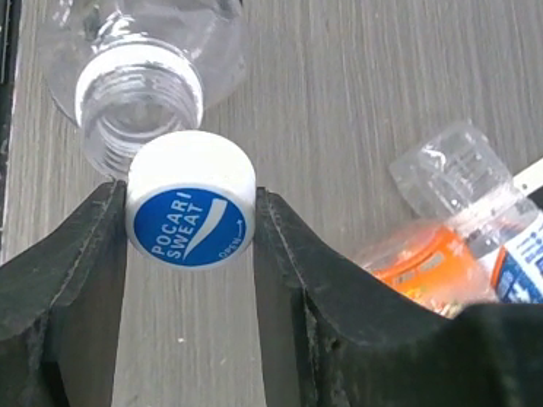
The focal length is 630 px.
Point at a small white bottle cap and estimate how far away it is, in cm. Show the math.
Position in the image: (191, 183)
Endpoints: (186, 269), (194, 132)
Size in pixels = √((194 − 186)² + (269 − 132)²) = 137 px
True size ≈ 3.1 cm
Distance from the camera = focal length × true size / size in pixels = 630 × 3.1 / 137 = 14.3 cm
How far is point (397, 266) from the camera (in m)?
0.41
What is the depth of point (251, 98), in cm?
49.9
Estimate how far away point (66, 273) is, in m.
0.09
